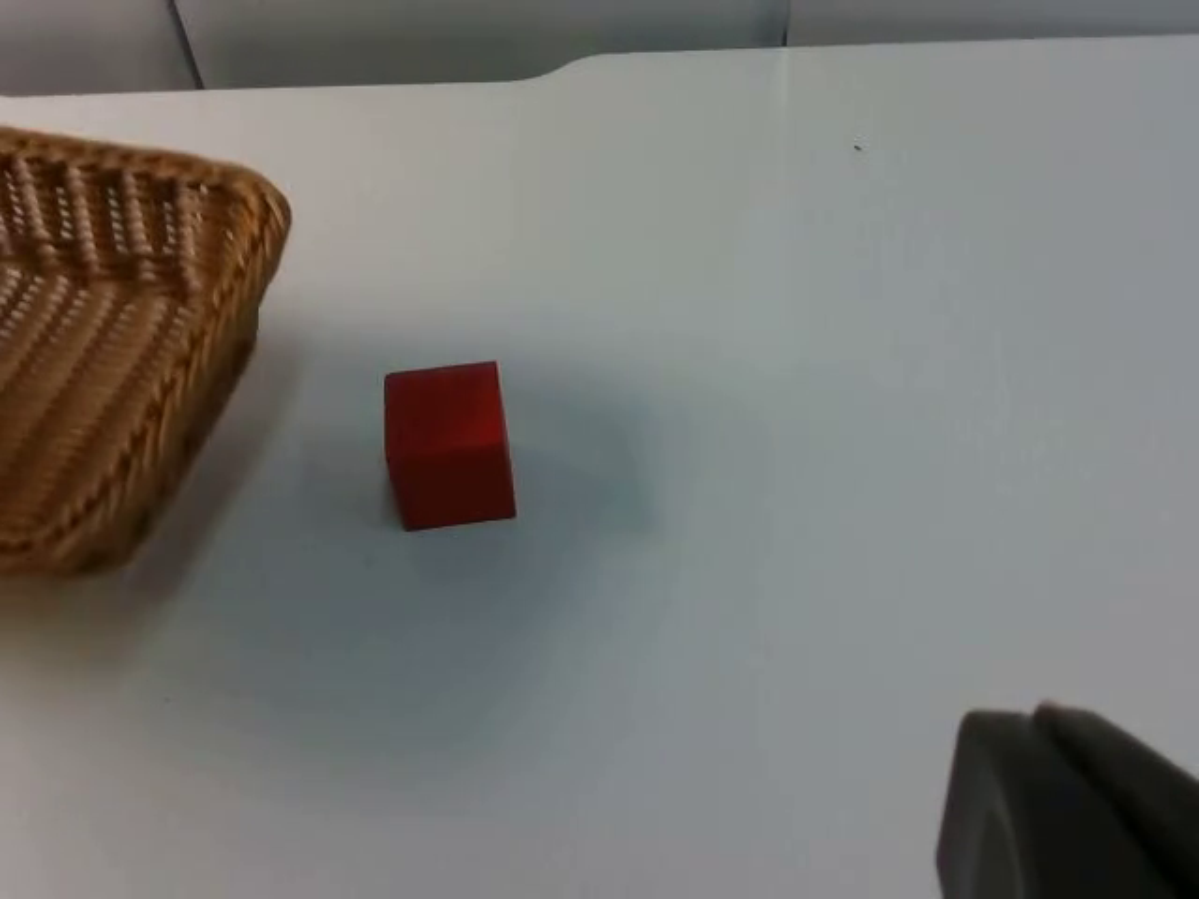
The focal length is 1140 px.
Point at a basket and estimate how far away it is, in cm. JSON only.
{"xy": [115, 336], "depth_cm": 56.1}
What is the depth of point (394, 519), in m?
0.500
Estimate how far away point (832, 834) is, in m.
0.396
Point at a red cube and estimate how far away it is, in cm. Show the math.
Pixel: (448, 444)
Opposite edges: (436, 367), (456, 525)
Size in the image = sqrt((456 - 436)^2 + (525 - 367)^2) = 159 px
Actual size: about 6.8 cm
Depth = focal length * actual size / size in the image = 1140 * 6.8 / 159 = 48.8 cm
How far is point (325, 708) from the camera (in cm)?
43.8
